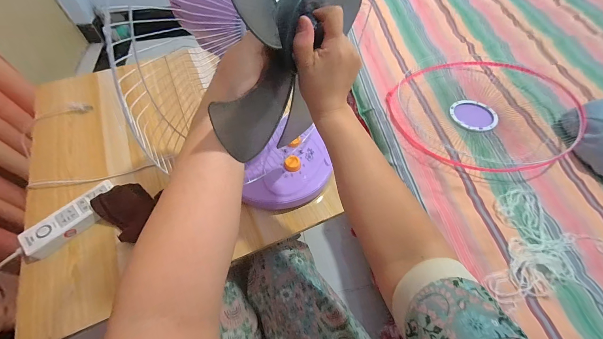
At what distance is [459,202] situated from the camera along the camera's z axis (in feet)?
2.017

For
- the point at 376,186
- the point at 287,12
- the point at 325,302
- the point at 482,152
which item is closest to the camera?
the point at 287,12

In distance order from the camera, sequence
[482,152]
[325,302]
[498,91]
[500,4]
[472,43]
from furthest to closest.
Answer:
[500,4]
[472,43]
[498,91]
[482,152]
[325,302]

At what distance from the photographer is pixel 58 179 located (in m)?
0.583

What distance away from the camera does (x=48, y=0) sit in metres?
1.501

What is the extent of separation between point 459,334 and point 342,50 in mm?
296

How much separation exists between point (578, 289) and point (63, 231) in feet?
3.228

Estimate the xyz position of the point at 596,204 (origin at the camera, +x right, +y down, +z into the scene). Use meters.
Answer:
(0.672, 0.080, 0.609)

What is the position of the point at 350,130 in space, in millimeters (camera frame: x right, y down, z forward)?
(61, -49, 332)

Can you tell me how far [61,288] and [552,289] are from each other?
35.12 inches

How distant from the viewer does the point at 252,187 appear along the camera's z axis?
0.533 meters

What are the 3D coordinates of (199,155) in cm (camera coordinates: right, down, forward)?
(-9.3, -1.3, 24.5)

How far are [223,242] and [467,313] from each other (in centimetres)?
23.4

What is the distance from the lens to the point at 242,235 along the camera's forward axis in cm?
52.9

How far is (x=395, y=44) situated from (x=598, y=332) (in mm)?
901

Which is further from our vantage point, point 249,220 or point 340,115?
point 249,220

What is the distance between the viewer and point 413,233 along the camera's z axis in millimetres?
297

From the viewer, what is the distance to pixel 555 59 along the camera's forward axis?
3.042ft

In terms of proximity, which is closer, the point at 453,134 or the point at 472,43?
the point at 453,134

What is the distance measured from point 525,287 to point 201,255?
59.6 centimetres

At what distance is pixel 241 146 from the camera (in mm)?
284

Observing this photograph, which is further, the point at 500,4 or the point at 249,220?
the point at 500,4

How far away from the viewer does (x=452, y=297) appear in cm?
25.3
